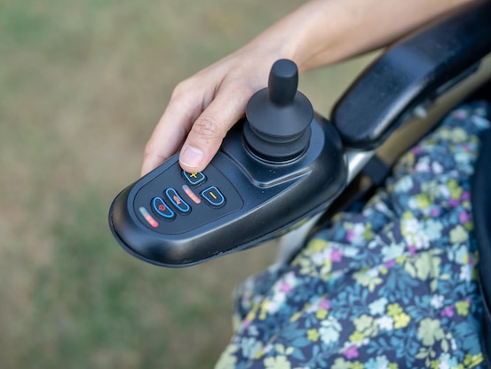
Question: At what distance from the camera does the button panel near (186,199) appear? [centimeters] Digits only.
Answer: 60.5

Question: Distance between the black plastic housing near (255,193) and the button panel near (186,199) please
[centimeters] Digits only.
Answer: 4.5

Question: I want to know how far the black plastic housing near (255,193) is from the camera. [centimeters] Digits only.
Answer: 60.7

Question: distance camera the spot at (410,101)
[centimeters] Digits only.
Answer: 67.1

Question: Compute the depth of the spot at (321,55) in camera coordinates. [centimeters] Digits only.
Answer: 73.1

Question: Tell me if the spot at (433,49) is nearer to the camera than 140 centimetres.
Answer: Yes.

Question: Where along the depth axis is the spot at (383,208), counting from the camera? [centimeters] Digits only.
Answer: 71.4

